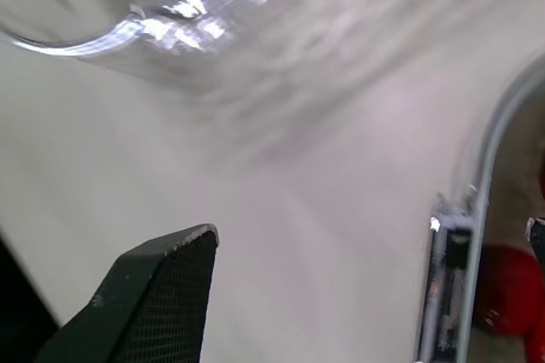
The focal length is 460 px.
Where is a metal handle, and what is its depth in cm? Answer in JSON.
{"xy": [449, 222], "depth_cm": 12.3}
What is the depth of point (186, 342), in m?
0.081
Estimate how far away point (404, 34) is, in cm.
19.3
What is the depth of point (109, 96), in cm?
21.1
